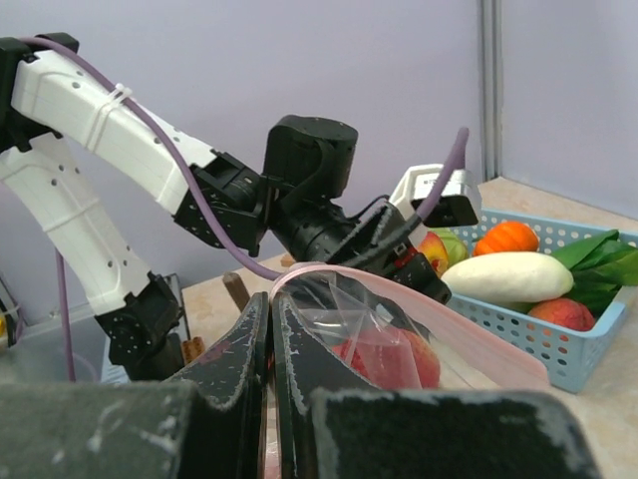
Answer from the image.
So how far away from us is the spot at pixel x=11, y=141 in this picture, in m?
Its depth is about 0.380m.
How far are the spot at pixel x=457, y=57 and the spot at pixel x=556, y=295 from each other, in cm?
Just about 58.8cm.
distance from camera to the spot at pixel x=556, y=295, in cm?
46.5cm.
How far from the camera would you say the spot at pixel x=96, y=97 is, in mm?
The camera is 361mm from the spot at pixel x=96, y=97.
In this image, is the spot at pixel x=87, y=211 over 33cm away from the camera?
Yes
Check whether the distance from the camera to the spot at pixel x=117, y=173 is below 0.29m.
No
